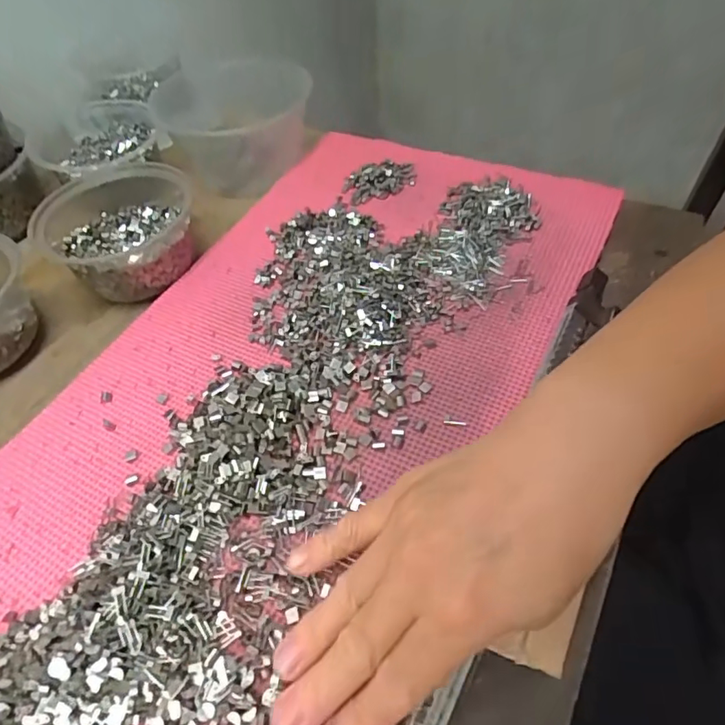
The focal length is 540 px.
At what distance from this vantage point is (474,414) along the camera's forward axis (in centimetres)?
30.1

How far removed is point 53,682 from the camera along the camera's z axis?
0.227m

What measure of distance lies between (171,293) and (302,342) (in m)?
0.117

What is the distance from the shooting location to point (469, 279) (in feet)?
1.203

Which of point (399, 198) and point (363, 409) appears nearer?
point (363, 409)

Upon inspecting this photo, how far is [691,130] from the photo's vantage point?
1.034m

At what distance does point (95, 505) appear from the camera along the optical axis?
0.286 metres

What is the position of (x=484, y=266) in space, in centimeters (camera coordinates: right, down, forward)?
(8.4, -6.6, 37.1)

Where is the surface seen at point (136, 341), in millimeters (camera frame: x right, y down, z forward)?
(-151, -14, 359)

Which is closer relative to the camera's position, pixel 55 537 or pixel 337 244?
pixel 55 537

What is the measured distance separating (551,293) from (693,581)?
0.216 m

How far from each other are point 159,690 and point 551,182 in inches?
16.28

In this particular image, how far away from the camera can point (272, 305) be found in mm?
369

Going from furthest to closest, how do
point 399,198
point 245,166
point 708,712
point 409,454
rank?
point 245,166, point 399,198, point 708,712, point 409,454

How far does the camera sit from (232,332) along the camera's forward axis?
35.7 centimetres

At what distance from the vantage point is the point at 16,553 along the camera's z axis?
0.896ft

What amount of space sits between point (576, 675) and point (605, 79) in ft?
2.856

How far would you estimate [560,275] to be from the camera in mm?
368

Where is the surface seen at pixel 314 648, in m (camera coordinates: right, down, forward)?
(-0.019, 0.116, 0.217)

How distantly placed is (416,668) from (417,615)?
0.058 ft

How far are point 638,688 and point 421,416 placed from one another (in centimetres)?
23.2

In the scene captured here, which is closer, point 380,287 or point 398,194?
point 380,287

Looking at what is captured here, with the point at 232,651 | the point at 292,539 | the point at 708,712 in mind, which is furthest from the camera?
the point at 708,712
